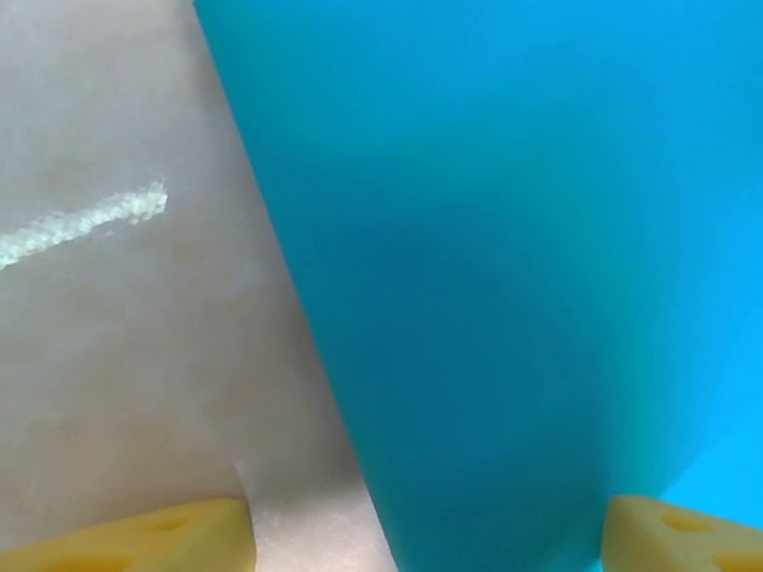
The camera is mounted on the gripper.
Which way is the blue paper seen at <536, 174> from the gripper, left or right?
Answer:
right
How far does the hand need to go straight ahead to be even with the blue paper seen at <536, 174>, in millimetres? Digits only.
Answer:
8
